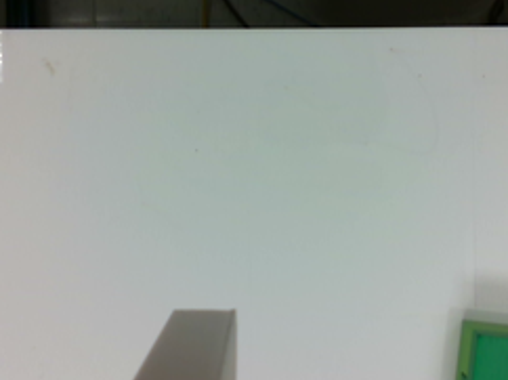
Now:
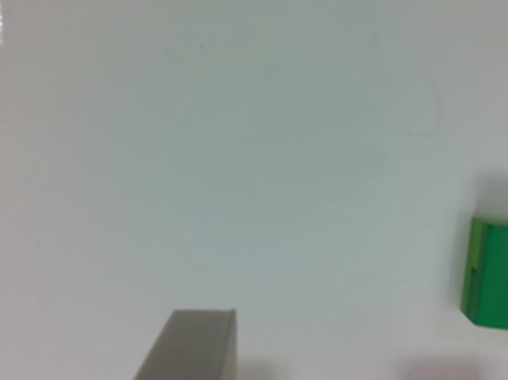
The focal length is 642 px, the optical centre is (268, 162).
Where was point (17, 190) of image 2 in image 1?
[15, 291]
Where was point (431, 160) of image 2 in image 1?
[422, 263]
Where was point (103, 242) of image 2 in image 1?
[99, 343]
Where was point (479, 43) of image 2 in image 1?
[468, 148]
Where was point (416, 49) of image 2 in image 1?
[406, 154]
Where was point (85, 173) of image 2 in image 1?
[81, 274]
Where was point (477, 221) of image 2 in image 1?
[467, 325]
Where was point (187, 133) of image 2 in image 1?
[182, 235]
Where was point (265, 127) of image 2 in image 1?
[259, 229]
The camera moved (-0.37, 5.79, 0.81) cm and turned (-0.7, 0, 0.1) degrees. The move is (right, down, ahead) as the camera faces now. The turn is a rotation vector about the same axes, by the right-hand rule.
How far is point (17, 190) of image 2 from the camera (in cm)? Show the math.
Match in image 1: (15, 291)
Lens distortion: small
Without the rotation = (15, 291) rotated by (0.7, 0, -0.1) degrees = (16, 283)
Parallax in y = 283 - 190 = 93 px
Pixels from centre = 283 - 162 = 121 px
Depth = (focal length × move down - pixels from centre × move ahead) / parallax = (642 × 5.79 - 121 × 0.81) / 93 = (3717.18 - 98.01) / 93 = 3619.17 / 93 = 38.9 cm
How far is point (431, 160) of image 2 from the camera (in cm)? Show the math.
Match in image 1: (422, 263)
Lens distortion: small
Without the rotation = (422, 263) rotated by (0.7, 0, -0.1) degrees = (422, 255)
Parallax in y = 255 - 160 = 95 px
Pixels from centre = 255 - 162 = 93 px
Depth = (focal length × move down - pixels from centre × move ahead) / parallax = (642 × 5.79 - 93 × 0.81) / 95 = (3717.18 - 75.33) / 95 = 3641.85 / 95 = 38.3 cm
